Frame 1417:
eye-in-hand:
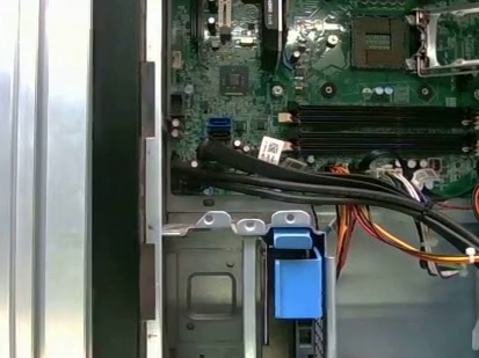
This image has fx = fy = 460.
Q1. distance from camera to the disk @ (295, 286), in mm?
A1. 201 mm.

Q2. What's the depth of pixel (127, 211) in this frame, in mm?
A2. That's 187 mm.

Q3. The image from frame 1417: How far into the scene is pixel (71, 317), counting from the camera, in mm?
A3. About 352 mm from the camera.

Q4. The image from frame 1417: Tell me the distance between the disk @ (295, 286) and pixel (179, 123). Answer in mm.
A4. The distance is about 180 mm.

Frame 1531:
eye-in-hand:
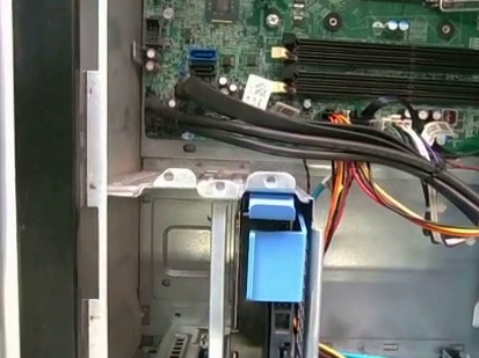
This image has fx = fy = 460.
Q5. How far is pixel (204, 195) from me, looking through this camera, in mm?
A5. Looks like 165 mm.

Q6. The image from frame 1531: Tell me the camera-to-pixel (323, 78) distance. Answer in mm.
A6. Roughly 295 mm from the viewpoint.

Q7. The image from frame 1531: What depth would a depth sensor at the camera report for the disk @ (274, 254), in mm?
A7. Depth: 166 mm.

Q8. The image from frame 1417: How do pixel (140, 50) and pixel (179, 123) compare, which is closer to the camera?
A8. Pixel (140, 50) is in front.

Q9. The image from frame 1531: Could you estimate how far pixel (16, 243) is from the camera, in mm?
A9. Roughly 150 mm from the viewpoint.

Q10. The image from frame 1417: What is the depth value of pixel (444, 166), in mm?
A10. Approximately 343 mm.

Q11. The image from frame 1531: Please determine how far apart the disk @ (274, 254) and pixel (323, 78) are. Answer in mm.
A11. I get 164 mm.

